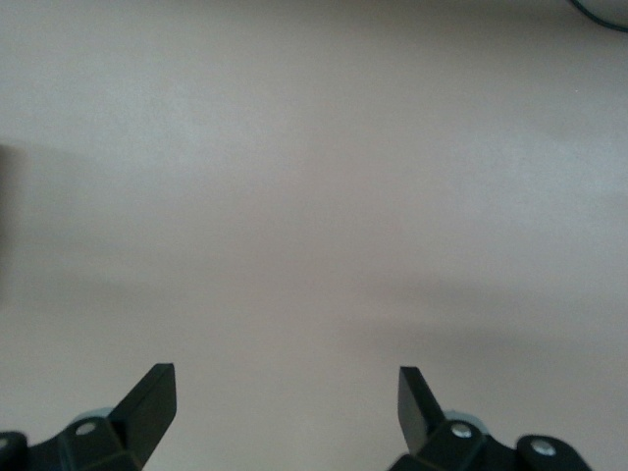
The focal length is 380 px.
The actual distance between point [351, 191] and point [80, 64] is close to 43 centimetres.
In camera coordinates, point [208, 136] has a depth of 54 centimetres.
The range from the camera to point [552, 260] is 55 centimetres.
The direct distance between point [552, 260] and point [50, 303] works out to 76 centimetres.
Looking through the camera, point [244, 448] is about 60 centimetres away.
